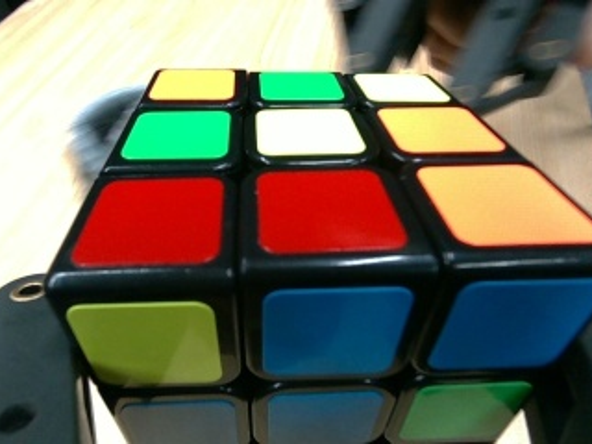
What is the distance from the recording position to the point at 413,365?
68 millimetres

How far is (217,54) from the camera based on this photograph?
14.74 inches

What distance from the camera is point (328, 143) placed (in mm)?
72

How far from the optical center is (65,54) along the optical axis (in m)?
0.400

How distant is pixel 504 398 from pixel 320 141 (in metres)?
0.056

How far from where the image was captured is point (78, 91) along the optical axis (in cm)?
35.4

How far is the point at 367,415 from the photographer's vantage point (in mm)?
76

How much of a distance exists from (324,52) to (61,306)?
14.05 inches

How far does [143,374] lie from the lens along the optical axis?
0.201 feet

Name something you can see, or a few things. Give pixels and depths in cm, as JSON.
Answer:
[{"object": "cube", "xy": [309, 230], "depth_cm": 5.6}]

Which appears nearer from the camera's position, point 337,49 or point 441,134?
point 441,134

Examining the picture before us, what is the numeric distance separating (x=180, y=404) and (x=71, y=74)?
0.406m

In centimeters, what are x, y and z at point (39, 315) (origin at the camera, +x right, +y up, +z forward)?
(-4.5, -1.6, 6.6)

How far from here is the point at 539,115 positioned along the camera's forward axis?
294 millimetres

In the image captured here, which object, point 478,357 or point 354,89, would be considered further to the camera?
point 354,89

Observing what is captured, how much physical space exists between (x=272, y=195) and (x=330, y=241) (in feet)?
0.040

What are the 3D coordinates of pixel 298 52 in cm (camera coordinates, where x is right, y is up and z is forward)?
(0.2, 15.4, 36.5)

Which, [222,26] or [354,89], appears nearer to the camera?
[354,89]
